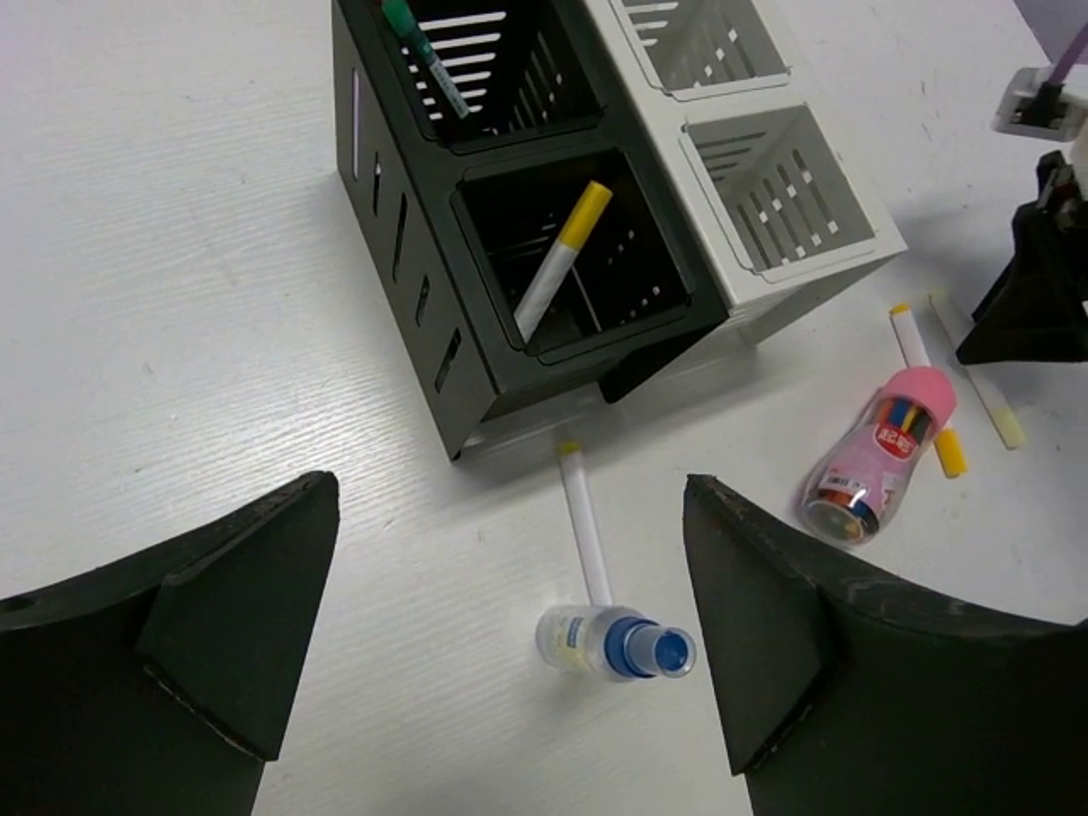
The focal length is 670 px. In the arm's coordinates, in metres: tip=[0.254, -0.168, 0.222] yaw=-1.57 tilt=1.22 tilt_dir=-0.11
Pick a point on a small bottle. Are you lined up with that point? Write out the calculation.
Small bottle: at (612, 646)
Going straight down, the gripper lands at: (407, 569)
Offset right in the image ≈ 0.071 m
Offset up in the image ≈ -0.037 m
Image right, in the arm's axes = (cos(yaw), sin(yaw)) = (cos(-1.57), sin(-1.57)) = (0.001, -1.000)
Image up, in the arm's axes = (-sin(yaw), cos(yaw)) = (1.000, 0.001)
Move = offset right * image right + offset up * image up = 0.071 * (0.001, -1.000) + (-0.037) * (1.000, 0.001) = (-0.037, -0.071) m
Goal = tip + move = (0.254, -0.168) + (-0.037, -0.071) = (0.217, -0.239) m
Distance to move = sqrt((-0.037)^2 + (-0.071)^2) = 0.080 m
Lined up (within 0.02 m)? 0.080 >= 0.02, so no
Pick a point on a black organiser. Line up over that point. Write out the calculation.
Black organiser: at (407, 221)
Going straight down, the gripper lands at: (407, 569)
Offset right in the image ≈ -0.019 m
Offset up in the image ≈ 0.134 m
Image right, in the arm's axes = (cos(yaw), sin(yaw)) = (cos(-1.57), sin(-1.57)) = (0.001, -1.000)
Image up, in the arm's axes = (-sin(yaw), cos(yaw)) = (1.000, 0.001)
Move = offset right * image right + offset up * image up = -0.019 * (0.001, -1.000) + 0.134 * (1.000, 0.001) = (0.134, 0.019) m
Goal = tip + move = (0.254, -0.168) + (0.134, 0.019) = (0.388, -0.149) m
Distance to move = sqrt(0.134^2 + 0.019^2) = 0.135 m
Already lined up (within 0.02 m)? 0.135 >= 0.02, so no
